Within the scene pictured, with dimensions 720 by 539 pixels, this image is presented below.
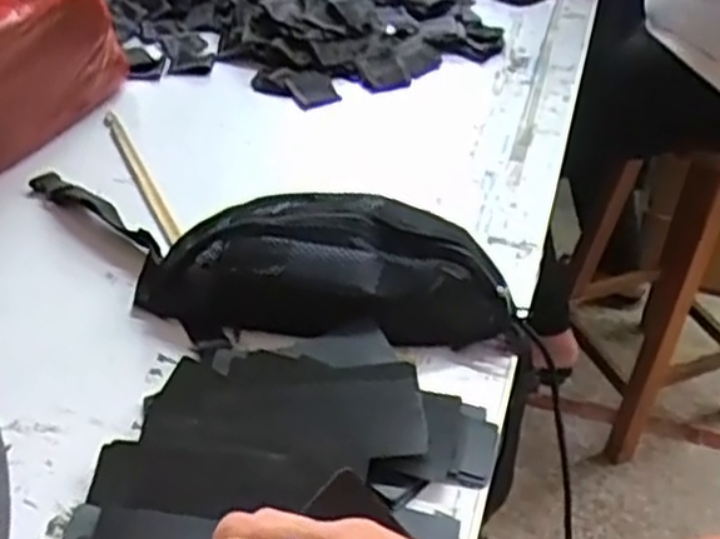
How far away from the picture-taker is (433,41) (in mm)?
1070

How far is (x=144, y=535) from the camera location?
0.541m

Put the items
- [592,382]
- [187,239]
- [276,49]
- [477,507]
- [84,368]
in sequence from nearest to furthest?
1. [477,507]
2. [84,368]
3. [187,239]
4. [276,49]
5. [592,382]

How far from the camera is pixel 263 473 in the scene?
577 millimetres

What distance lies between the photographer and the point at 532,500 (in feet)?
5.192

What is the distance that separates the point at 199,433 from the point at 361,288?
167mm

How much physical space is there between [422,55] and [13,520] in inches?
28.10

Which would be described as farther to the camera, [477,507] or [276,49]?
[276,49]

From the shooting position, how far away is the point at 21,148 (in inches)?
34.30

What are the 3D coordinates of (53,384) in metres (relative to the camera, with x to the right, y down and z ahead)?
(-0.232, 0.087, 0.653)

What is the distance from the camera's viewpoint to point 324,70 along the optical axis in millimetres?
1008

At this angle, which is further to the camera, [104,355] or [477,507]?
[104,355]

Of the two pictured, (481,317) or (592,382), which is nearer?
(481,317)

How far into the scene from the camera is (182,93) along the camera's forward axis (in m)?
0.975

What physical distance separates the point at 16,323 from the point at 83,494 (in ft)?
0.625

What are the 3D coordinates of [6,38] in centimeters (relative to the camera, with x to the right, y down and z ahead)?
(-31.6, -20.8, 77.5)

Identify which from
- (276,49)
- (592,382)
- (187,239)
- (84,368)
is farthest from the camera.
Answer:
(592,382)

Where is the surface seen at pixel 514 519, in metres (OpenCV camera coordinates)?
(0.259, 0.421, 1.483)

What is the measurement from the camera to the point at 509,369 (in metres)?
0.677

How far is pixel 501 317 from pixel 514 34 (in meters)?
0.543

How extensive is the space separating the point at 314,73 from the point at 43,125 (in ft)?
1.003

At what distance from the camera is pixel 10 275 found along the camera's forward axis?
2.466 ft

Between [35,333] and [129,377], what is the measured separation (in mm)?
95
